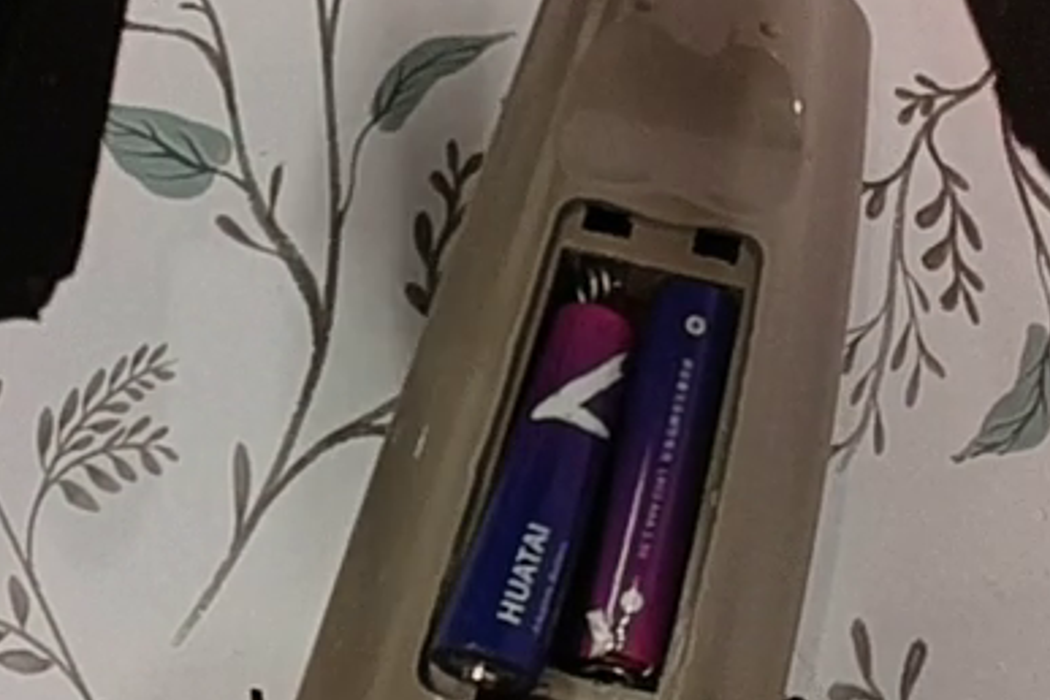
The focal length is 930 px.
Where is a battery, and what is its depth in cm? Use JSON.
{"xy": [500, 614], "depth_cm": 8.2}
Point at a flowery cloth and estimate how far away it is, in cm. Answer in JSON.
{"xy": [104, 497], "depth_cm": 11.3}
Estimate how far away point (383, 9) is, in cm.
15.6
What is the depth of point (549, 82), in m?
0.114
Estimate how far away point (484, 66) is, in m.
0.149
